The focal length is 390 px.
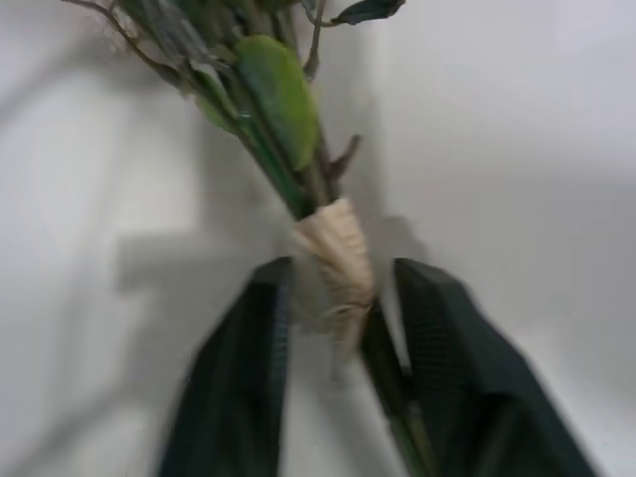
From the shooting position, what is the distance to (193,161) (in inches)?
4.82

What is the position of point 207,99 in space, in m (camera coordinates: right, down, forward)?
(-0.028, -0.036, 0.101)

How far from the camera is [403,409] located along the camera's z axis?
91mm

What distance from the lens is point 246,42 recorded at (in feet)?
0.293

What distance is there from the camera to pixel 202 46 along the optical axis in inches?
3.60

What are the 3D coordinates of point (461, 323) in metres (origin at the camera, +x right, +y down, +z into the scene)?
(0.027, 0.015, 0.072)

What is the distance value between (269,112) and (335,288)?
45mm

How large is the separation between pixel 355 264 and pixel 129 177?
7.7 cm

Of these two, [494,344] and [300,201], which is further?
[300,201]

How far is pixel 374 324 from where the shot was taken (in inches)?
3.82

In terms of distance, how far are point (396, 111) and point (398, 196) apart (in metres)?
0.029

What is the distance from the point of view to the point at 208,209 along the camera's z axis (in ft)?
0.395

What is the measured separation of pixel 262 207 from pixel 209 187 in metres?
0.018

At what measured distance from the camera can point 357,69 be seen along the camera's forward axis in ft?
0.415

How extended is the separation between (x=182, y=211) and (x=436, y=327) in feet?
0.270

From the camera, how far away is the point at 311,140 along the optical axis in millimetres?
94

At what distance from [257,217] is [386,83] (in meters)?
0.060

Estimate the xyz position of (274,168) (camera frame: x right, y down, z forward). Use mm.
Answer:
(-11, -18, 98)

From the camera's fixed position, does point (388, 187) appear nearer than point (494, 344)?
No

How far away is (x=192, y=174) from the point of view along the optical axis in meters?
0.122

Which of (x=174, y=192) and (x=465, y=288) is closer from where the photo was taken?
(x=465, y=288)
